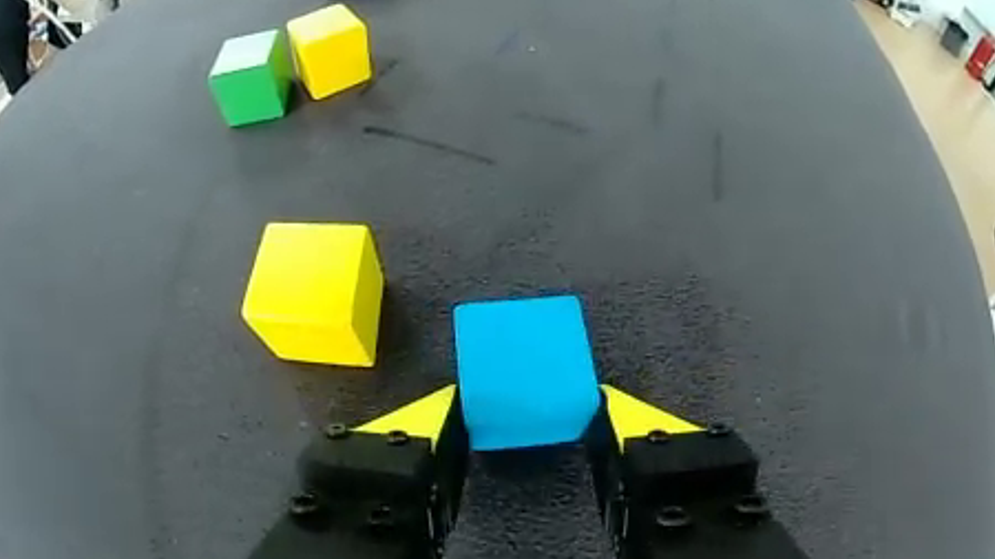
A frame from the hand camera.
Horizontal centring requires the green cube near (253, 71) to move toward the right.
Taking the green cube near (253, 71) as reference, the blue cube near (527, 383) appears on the right side in the photo.
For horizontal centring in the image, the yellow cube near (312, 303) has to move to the right.
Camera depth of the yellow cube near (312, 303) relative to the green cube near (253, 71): closer.
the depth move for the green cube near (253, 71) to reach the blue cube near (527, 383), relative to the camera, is closer
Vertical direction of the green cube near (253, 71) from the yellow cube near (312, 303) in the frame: up
